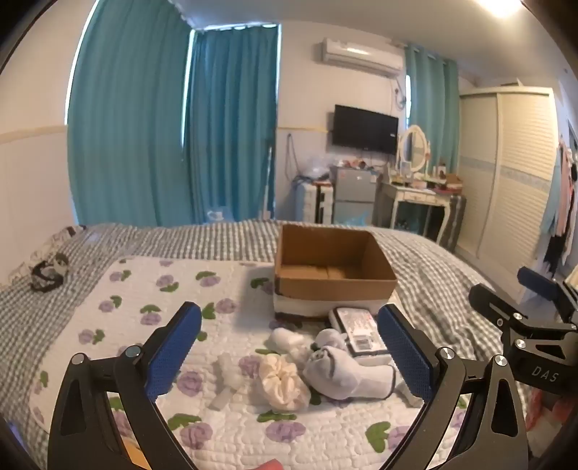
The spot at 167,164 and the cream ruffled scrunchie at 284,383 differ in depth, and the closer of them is the cream ruffled scrunchie at 284,383.
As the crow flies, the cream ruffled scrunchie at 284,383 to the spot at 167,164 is 1.91 metres.
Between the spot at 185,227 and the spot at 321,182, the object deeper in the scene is the spot at 321,182.
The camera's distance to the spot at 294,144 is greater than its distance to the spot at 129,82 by 1.24 metres.
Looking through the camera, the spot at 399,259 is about 0.58 metres away.
